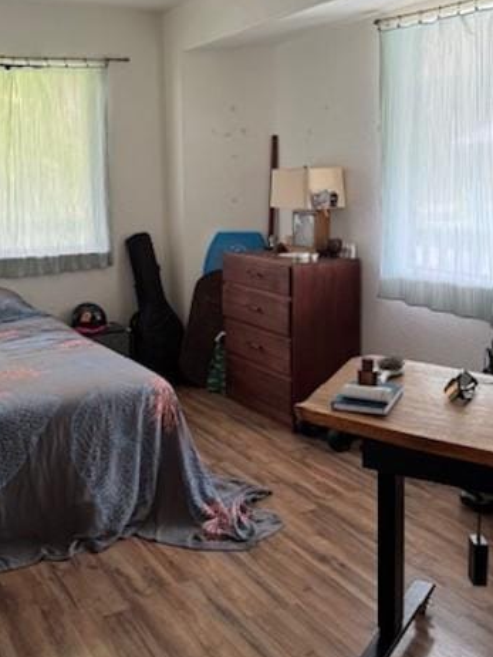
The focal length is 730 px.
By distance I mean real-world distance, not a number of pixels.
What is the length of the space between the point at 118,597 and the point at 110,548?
35 centimetres

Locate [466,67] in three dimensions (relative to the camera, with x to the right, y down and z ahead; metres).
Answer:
(1.05, -1.25, 3.50)

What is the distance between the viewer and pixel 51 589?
262 centimetres

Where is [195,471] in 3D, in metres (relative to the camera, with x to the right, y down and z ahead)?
(-0.22, 0.59, 3.10)

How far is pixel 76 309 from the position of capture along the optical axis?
16.4 feet

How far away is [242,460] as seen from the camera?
3829mm

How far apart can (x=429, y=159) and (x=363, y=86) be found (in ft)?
2.44

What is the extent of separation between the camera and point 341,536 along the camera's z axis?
9.91 feet

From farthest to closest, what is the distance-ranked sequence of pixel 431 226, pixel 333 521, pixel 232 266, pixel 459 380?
pixel 232 266
pixel 431 226
pixel 333 521
pixel 459 380

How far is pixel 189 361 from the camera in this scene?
5.11m

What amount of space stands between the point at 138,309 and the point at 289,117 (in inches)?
67.1

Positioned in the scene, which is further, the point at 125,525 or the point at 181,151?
the point at 181,151

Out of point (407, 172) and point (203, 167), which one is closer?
point (407, 172)

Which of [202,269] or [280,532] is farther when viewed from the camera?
[202,269]

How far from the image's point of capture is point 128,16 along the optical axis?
16.1 feet

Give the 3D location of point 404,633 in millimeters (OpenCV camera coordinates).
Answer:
(481, 934, 2359)

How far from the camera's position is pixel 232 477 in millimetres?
3595

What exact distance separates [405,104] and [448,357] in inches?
52.8

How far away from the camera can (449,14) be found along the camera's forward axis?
3.54 metres

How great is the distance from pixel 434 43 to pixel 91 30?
238 centimetres

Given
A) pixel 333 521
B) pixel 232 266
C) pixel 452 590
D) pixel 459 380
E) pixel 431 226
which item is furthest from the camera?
pixel 232 266

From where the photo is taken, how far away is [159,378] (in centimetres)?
311

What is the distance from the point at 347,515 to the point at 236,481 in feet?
1.87
